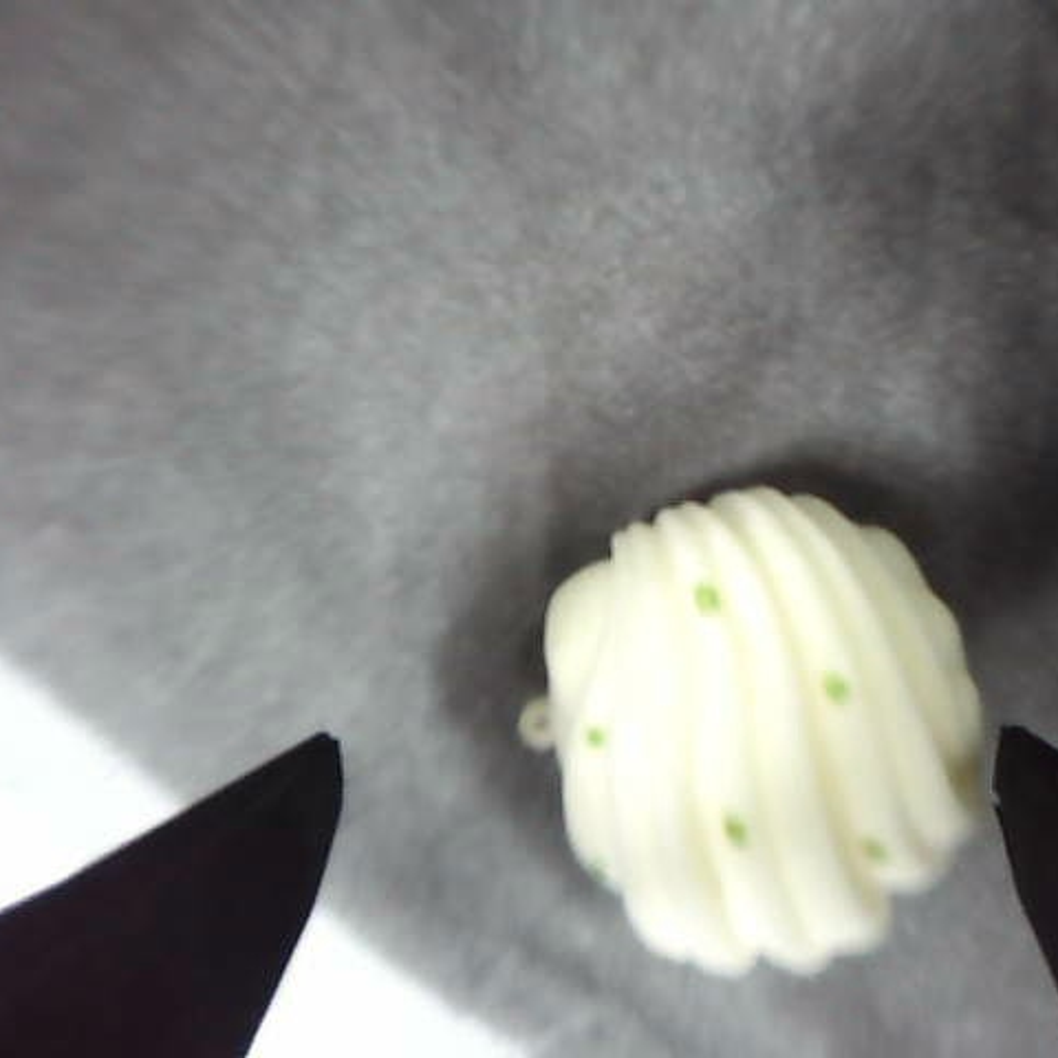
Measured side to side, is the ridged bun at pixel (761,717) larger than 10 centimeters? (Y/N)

N

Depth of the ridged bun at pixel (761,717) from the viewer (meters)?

0.105

